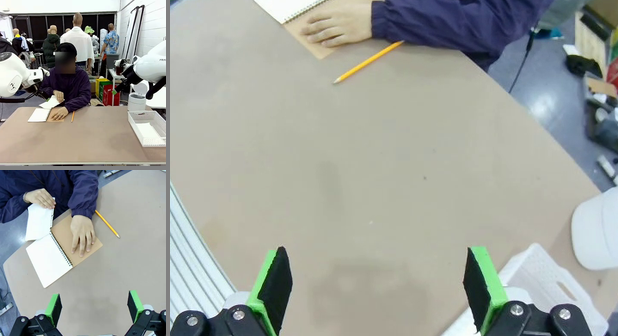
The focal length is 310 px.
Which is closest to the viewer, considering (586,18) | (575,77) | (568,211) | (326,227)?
(326,227)

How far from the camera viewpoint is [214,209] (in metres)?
0.451

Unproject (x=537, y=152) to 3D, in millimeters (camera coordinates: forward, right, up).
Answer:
(545, 269, 29)

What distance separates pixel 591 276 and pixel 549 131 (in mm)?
1322

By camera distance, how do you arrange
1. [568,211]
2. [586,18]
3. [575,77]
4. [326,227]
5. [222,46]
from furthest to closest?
[586,18], [575,77], [222,46], [568,211], [326,227]

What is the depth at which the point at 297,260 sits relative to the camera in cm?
44.1

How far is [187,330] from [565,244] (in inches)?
22.20

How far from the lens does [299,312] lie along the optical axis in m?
0.415

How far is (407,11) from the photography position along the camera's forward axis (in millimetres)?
544

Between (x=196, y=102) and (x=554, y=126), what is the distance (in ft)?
5.669

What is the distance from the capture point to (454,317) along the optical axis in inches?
17.08

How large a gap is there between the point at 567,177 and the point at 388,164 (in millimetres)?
343

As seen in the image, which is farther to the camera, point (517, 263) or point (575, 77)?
point (575, 77)

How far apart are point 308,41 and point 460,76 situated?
0.309m

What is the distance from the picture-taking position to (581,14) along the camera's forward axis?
208.3 centimetres

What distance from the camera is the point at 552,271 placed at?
0.406 m

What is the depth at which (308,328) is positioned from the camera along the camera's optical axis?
0.408m

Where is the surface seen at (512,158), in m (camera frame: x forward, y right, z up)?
(0.535, 0.211, 0.017)

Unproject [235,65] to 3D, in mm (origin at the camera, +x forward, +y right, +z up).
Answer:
(549, -317, 208)

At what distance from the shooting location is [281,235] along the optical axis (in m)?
0.451

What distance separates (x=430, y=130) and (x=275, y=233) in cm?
30.7

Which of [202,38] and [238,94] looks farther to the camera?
[202,38]

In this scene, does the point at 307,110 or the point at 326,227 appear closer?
the point at 326,227
